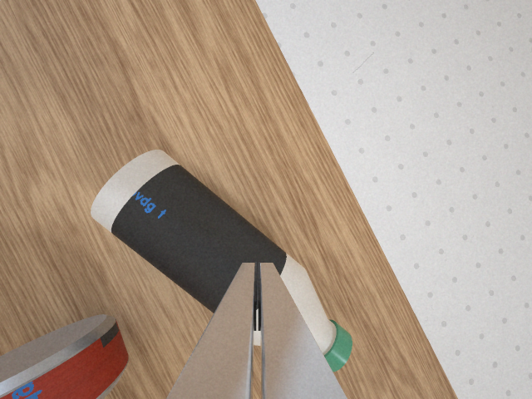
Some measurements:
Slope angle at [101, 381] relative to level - 70°
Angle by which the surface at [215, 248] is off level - 11°
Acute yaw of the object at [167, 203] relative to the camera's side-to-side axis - 40°
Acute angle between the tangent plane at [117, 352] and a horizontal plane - 88°
